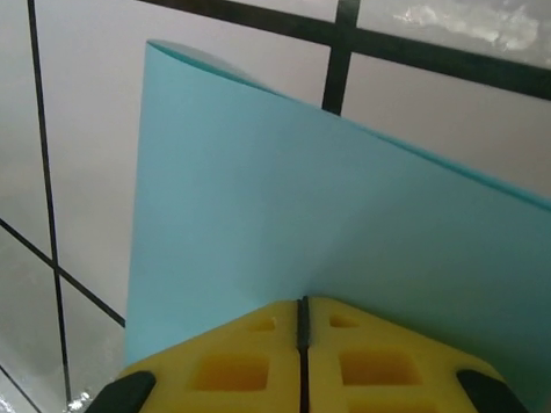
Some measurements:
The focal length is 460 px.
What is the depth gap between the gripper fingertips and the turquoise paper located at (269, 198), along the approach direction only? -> 11 mm
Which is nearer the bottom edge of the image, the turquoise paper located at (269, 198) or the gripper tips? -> the gripper tips
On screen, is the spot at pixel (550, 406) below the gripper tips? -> yes
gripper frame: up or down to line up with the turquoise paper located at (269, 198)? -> up
